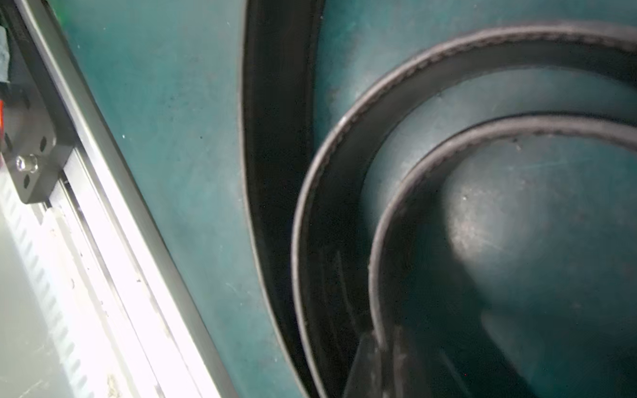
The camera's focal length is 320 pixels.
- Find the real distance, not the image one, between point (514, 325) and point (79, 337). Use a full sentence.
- Point (79, 337) lies at a distance from point (514, 325) of about 0.272 m.
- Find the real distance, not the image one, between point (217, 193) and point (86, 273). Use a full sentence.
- Point (86, 273) lies at a distance from point (217, 193) of about 0.132 m.
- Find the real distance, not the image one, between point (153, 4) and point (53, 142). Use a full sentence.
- Point (53, 142) lies at a distance from point (153, 4) of about 0.106 m.
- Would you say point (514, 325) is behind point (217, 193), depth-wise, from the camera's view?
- No.
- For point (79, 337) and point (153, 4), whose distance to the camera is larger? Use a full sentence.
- For point (79, 337) versus point (153, 4), the deeper object is point (79, 337).
